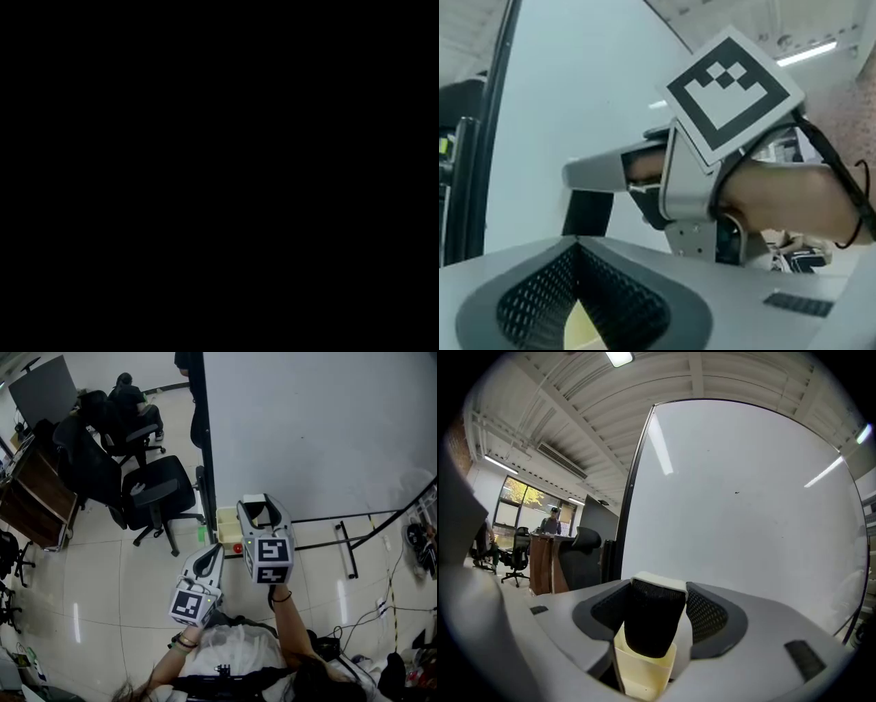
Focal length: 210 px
<question>Tell me how far into the scene the surface at x=440, y=99 sits, measured from the camera.
1: 21.5 centimetres
2: 44.6 centimetres</question>
<answer>2: 44.6 centimetres</answer>
<question>need distance the surface at x=440, y=99 to the surface at x=681, y=191
1: 56.4 centimetres
2: 84.3 centimetres
3: 188.3 centimetres
4: 126.0 centimetres</question>
<answer>2: 84.3 centimetres</answer>
<question>From this vantage point, how far off is the surface at x=723, y=118?
1: 11.2 centimetres
2: 7.2 centimetres</question>
<answer>1: 11.2 centimetres</answer>
<question>Please tell me the depth of the surface at x=586, y=118 as seen from the camera.
1: 30.3 centimetres
2: 7.0 centimetres
3: 14.6 centimetres
4: 3.4 centimetres</question>
<answer>1: 30.3 centimetres</answer>
<question>distance camera the surface at x=550, y=78
1: 13.3 centimetres
2: 24.1 centimetres</question>
<answer>2: 24.1 centimetres</answer>
